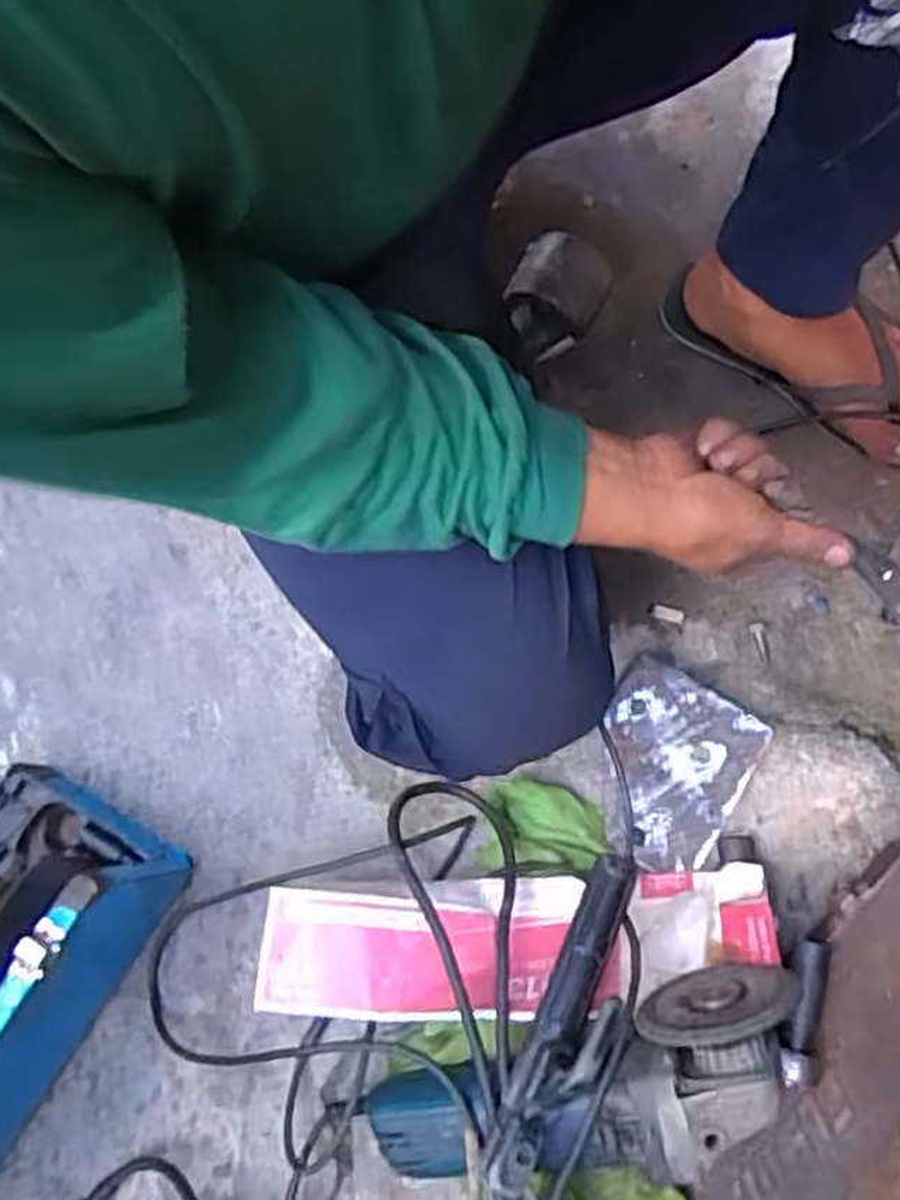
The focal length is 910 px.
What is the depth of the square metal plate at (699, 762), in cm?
65.8
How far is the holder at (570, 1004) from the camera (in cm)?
53.6
